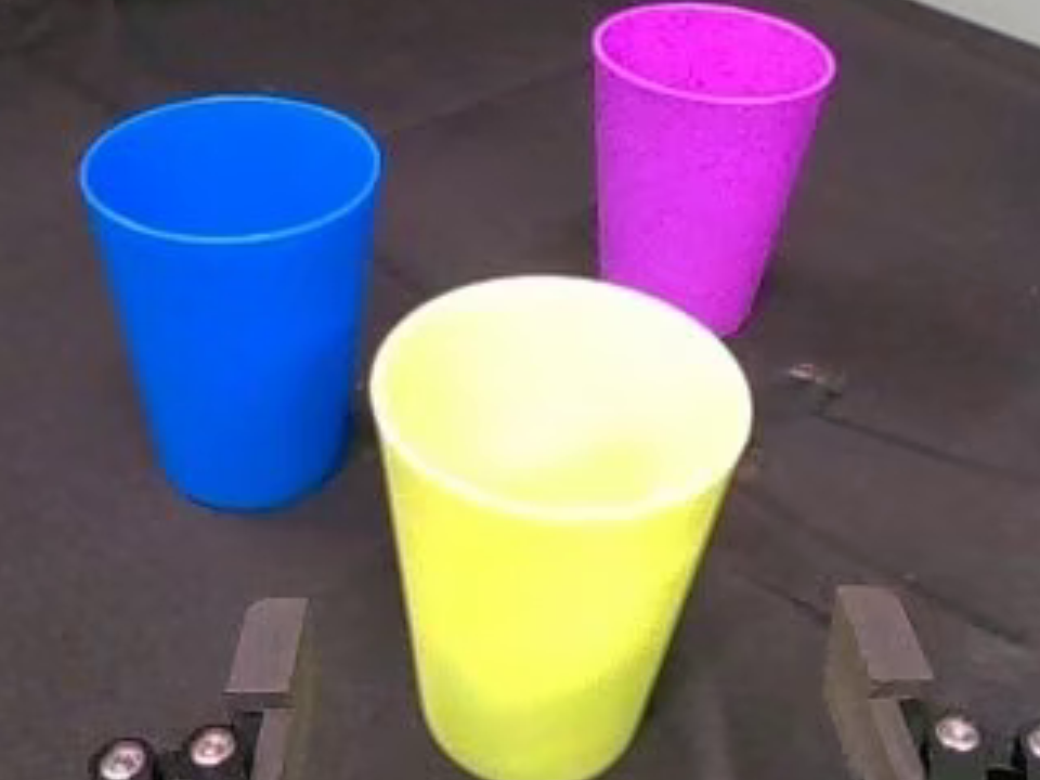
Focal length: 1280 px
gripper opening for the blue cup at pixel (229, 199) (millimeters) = 52
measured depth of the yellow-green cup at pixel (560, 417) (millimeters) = 246
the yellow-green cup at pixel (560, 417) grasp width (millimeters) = 54
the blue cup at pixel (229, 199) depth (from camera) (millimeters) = 311
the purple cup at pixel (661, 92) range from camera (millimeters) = 316
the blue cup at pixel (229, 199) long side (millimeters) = 96
